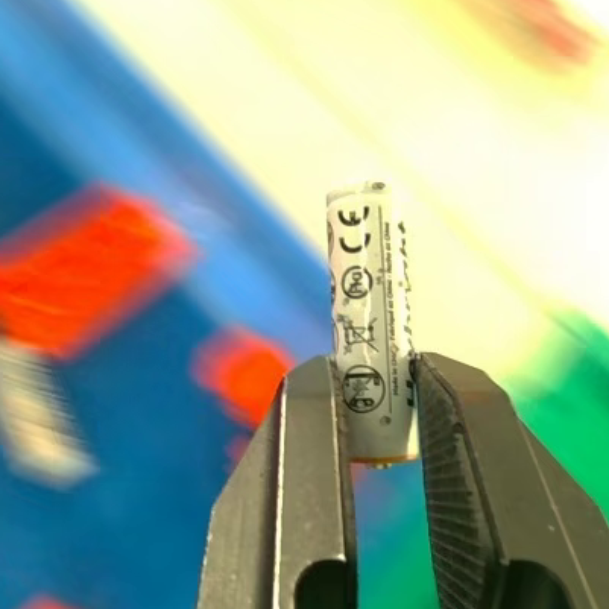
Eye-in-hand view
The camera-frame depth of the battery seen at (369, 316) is 10.0 cm.
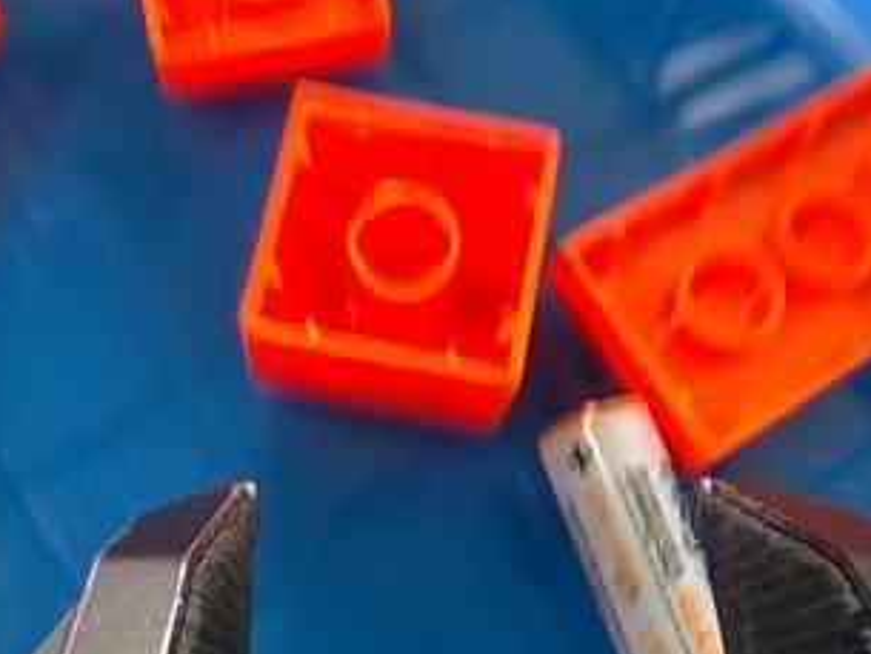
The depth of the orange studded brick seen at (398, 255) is 14.3 cm.
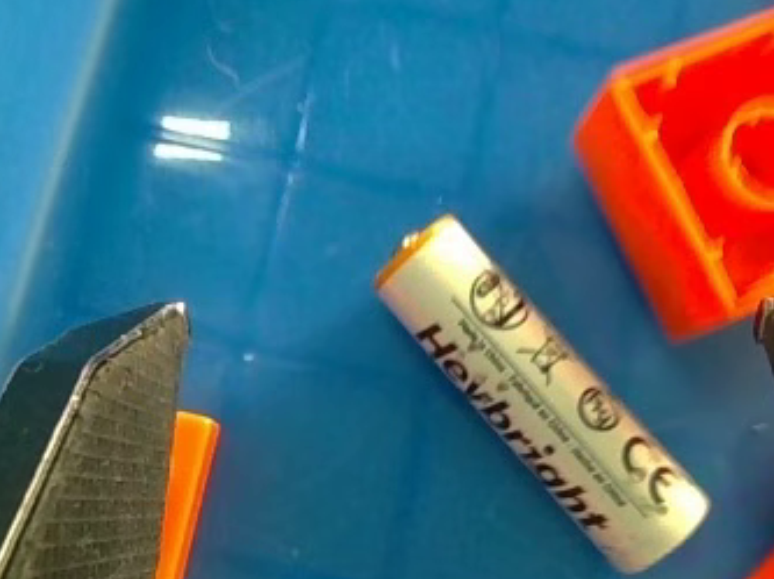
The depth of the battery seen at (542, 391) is 12.3 cm.
